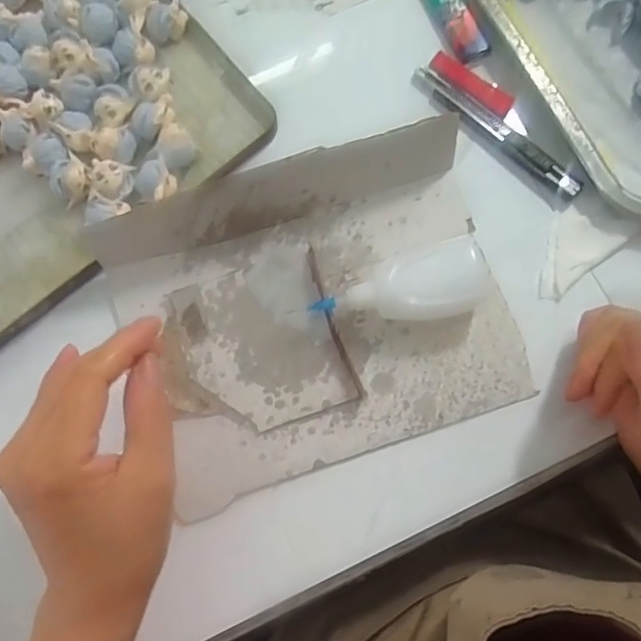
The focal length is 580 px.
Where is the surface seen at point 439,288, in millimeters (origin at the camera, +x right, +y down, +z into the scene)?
(69, -19, 342)

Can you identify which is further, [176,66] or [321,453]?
[176,66]

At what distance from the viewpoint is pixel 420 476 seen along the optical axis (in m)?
0.35

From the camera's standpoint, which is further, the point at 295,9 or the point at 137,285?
the point at 295,9

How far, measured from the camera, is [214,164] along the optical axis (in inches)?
15.48

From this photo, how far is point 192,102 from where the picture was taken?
0.40 meters

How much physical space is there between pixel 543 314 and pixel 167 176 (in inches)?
9.91

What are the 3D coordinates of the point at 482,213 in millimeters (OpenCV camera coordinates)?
(105, -69, 383)

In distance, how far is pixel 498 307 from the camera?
14.60 inches

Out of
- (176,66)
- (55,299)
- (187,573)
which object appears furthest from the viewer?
(176,66)

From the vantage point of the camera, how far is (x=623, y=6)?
40.9 centimetres

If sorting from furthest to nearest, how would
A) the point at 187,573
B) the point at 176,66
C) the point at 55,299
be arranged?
the point at 176,66
the point at 55,299
the point at 187,573

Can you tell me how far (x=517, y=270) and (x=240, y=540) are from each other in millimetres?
239

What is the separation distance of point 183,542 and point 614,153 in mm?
369

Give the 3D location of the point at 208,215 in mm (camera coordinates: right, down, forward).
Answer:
(-68, -63, 354)

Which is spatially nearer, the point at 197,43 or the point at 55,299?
the point at 55,299

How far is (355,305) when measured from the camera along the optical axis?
1.146 ft

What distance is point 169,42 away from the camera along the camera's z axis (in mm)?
409

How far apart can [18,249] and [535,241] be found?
0.33m

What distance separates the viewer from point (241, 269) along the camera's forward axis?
373 mm

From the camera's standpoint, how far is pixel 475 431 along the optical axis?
0.35 m

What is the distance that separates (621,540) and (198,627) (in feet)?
1.02

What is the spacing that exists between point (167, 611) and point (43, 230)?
24.8cm
